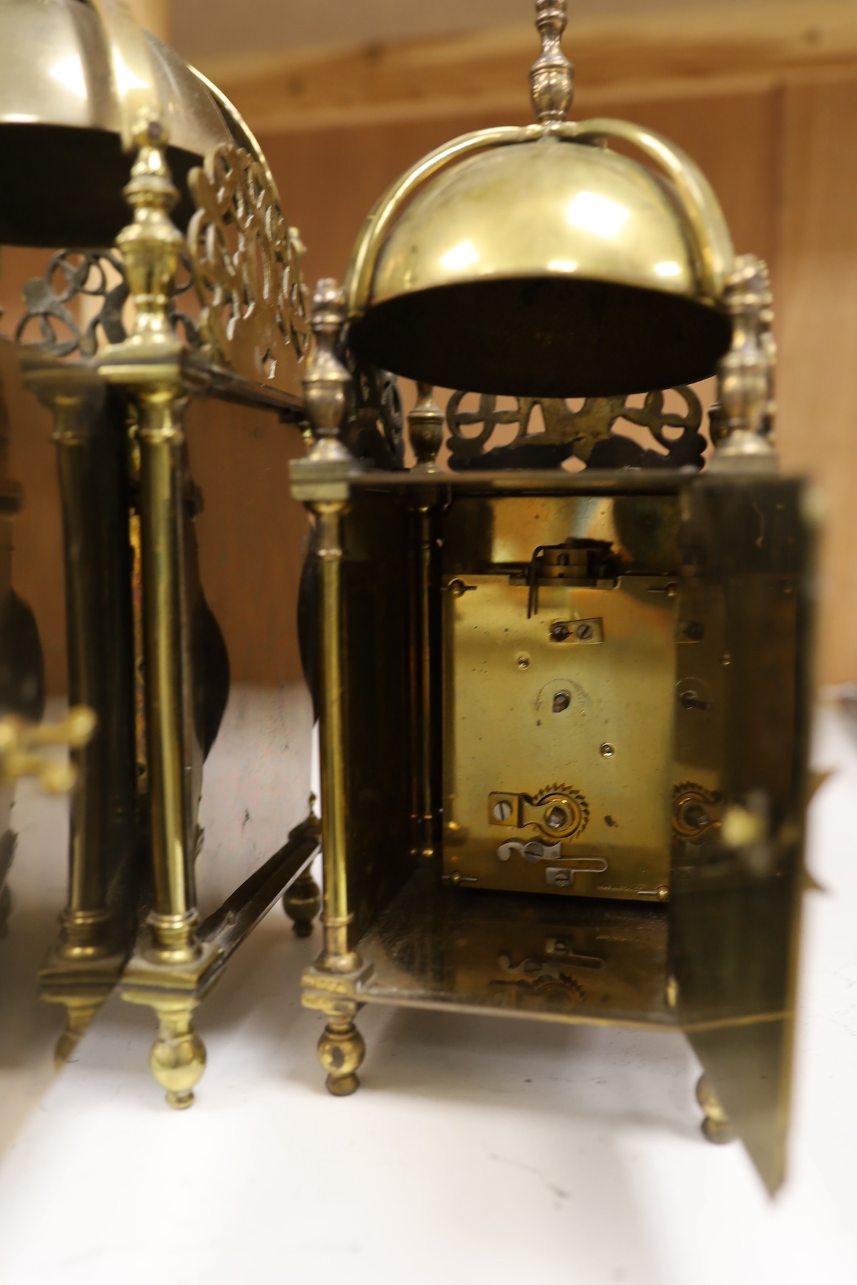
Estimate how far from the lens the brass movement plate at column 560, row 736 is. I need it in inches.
14.2 in
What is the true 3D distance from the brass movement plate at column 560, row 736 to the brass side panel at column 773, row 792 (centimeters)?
11.5 cm
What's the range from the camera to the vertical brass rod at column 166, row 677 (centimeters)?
30.6 cm
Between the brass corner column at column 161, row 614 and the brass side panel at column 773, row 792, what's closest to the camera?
the brass side panel
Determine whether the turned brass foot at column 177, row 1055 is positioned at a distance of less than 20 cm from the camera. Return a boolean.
false
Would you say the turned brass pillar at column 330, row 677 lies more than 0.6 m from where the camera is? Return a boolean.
false
